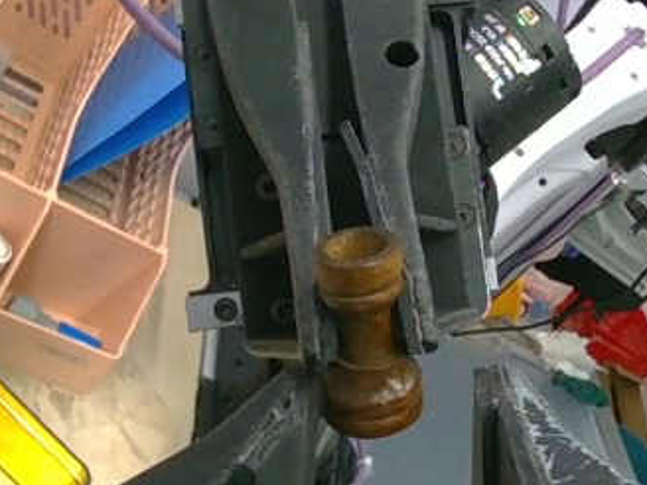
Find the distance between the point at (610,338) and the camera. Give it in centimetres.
About 292 centimetres.

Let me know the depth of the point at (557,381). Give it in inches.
About 41 inches.

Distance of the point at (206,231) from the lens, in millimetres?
About 229 millimetres.

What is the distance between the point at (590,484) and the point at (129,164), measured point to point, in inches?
About 28 inches.

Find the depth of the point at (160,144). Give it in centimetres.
About 73 centimetres.

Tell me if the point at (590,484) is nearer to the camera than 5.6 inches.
Yes.

